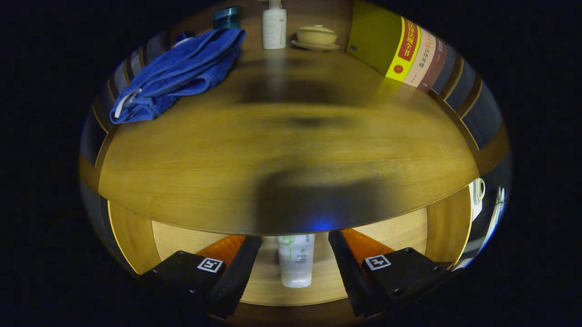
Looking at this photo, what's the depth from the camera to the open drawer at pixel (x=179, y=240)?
~27.3 cm.
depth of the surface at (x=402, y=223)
~35.1 cm.
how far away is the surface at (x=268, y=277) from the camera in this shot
~27.5 cm.
